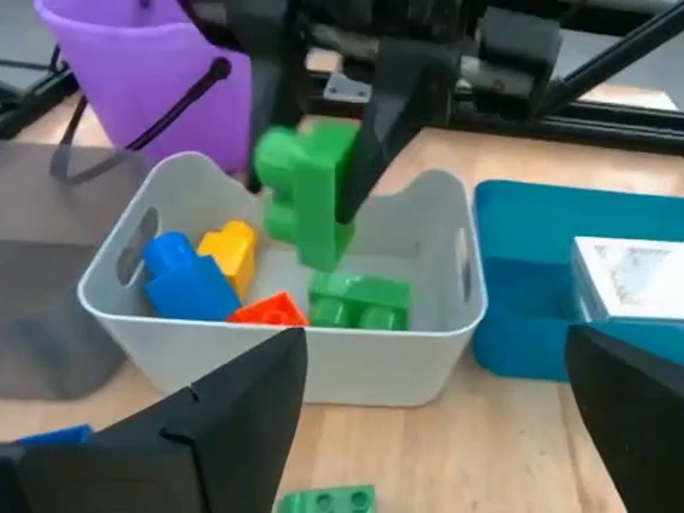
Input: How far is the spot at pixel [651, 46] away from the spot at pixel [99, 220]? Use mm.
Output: ~496 millimetres.
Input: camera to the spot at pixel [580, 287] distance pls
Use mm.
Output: ~276 millimetres.
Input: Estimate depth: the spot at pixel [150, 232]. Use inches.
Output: ~11.4 inches.
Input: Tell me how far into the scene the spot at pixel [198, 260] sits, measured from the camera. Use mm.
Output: ~274 millimetres.
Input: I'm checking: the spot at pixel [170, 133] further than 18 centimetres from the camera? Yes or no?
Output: Yes.
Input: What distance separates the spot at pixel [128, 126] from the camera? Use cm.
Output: ~38.0 centimetres.
